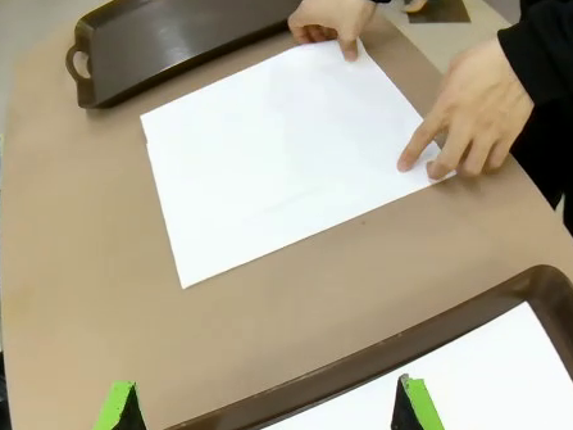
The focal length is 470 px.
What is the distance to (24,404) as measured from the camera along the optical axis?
0.406m

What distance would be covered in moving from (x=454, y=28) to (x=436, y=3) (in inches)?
8.66

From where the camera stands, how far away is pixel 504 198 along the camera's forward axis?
426 millimetres

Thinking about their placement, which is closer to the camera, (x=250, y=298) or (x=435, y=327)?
(x=435, y=327)

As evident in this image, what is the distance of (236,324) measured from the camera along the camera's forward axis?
0.413 metres

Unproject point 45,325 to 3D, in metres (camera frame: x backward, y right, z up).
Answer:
(-0.452, -0.265, -0.118)

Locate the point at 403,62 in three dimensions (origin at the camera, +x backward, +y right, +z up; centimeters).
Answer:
(-54.9, 14.6, 19.2)

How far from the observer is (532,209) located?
0.413 meters

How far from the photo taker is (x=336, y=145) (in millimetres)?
497

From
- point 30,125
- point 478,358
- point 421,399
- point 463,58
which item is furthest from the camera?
point 30,125

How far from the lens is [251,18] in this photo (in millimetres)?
651

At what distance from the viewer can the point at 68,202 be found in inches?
21.28

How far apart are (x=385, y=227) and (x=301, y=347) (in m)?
0.137

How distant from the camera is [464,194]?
0.436m

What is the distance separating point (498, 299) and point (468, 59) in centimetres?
21.3

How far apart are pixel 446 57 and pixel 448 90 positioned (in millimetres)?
1549

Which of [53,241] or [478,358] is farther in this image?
[53,241]

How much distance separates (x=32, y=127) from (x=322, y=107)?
1.483ft

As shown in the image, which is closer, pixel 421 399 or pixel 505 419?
pixel 421 399

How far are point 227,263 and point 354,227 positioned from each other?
0.419ft

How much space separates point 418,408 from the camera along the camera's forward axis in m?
0.109

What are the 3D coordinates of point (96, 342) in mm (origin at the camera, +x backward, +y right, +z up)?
(-430, -192, -127)

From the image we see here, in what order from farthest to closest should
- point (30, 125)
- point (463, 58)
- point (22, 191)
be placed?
point (30, 125) → point (22, 191) → point (463, 58)
